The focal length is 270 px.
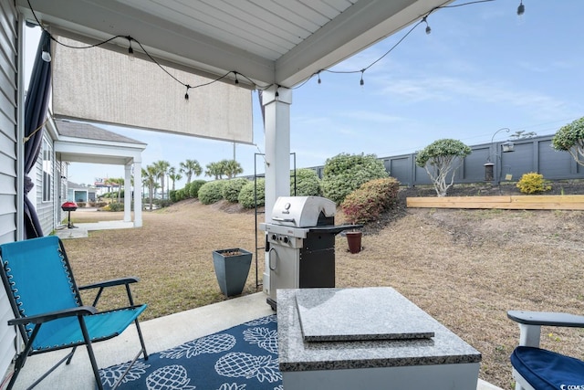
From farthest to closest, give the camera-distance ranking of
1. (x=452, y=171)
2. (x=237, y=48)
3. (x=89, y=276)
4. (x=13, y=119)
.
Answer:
(x=452, y=171) → (x=89, y=276) → (x=237, y=48) → (x=13, y=119)

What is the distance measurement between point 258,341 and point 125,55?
305 cm

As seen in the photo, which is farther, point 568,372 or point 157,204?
point 157,204

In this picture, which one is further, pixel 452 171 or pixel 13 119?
pixel 452 171

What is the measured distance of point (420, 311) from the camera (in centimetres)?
110

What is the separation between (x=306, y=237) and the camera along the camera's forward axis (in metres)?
2.61

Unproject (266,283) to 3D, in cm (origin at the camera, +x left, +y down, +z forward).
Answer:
(33, 115, 357)

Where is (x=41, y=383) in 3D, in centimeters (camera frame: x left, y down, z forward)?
(174, 131, 191)

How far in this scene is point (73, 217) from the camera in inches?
543

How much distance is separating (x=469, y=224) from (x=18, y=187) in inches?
268

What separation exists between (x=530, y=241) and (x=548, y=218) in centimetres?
76

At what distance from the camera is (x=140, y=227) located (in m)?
9.70

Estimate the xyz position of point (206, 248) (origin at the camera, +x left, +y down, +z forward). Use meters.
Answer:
(2.06, 1.30, 6.60)

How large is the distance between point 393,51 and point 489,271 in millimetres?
3588

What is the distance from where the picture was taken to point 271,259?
3.10 meters

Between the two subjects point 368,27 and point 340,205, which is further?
point 340,205

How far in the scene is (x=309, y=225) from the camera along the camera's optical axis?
271cm

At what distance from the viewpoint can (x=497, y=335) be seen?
100 inches

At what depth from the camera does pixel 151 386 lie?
1872 millimetres

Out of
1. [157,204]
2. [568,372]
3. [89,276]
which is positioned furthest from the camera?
[157,204]

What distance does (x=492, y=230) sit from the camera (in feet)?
17.0

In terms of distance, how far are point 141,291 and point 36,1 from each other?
3276 millimetres

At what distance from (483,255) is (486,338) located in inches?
105
